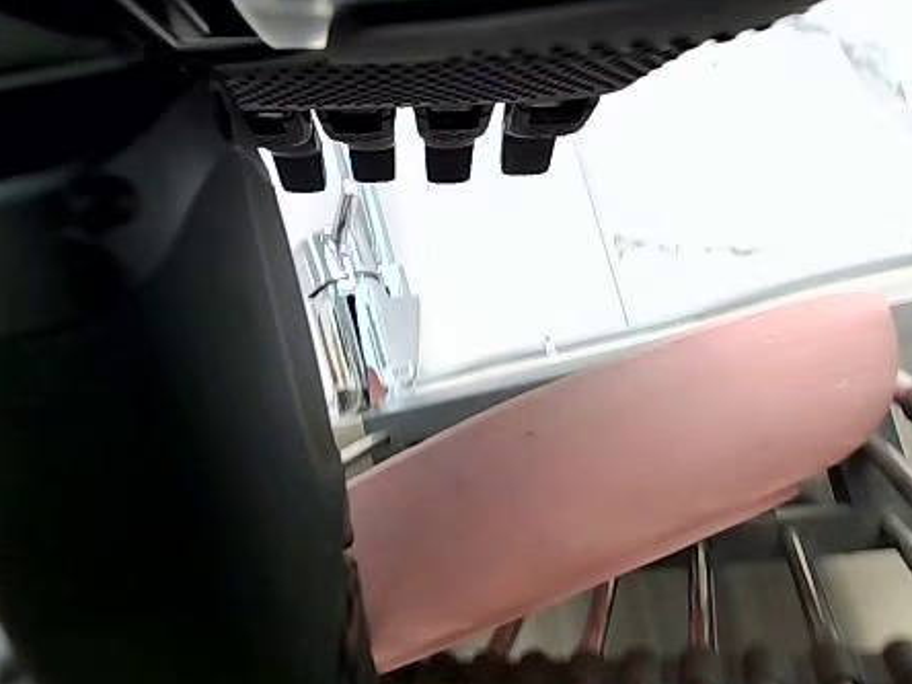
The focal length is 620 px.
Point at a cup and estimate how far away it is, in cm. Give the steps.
Position in the image: (619, 465)
Opposite edges: (583, 370), (662, 555)
Span in the image = sqrt((662 - 583)^2 + (555 - 370)^2) = 201 px
Actual span: about 3.8 cm
Depth = focal length * actual span / span in the image = 620 * 3.8 / 201 = 11.7 cm
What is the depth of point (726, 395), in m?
0.122
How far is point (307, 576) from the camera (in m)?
0.070
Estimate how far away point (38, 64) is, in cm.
5.3
